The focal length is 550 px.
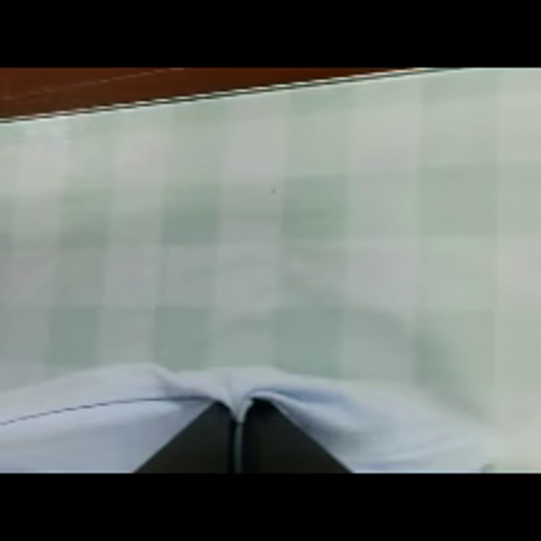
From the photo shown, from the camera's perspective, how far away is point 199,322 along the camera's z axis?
13.26 inches

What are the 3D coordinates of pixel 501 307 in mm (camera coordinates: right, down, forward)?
(137, 4, 285)

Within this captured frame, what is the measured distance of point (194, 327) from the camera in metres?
0.337

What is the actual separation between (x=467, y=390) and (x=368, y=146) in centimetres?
14.7

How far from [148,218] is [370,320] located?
15.6 centimetres

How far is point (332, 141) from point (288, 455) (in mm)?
235

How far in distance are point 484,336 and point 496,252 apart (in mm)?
45

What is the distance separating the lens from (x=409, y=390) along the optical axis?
291mm

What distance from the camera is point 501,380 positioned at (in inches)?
10.96

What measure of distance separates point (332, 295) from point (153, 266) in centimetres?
11.5

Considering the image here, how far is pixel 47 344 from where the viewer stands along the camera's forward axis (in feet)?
1.207

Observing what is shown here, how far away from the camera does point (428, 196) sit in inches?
12.04

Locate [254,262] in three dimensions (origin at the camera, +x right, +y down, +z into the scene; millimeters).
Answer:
(12, -23, 332)

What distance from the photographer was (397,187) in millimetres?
312

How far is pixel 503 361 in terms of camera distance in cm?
28.0

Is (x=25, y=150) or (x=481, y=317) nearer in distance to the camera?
(x=481, y=317)

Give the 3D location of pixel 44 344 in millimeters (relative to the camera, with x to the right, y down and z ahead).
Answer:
(-126, 29, 369)

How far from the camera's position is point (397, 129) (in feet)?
1.043

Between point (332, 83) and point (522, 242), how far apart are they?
0.144 m
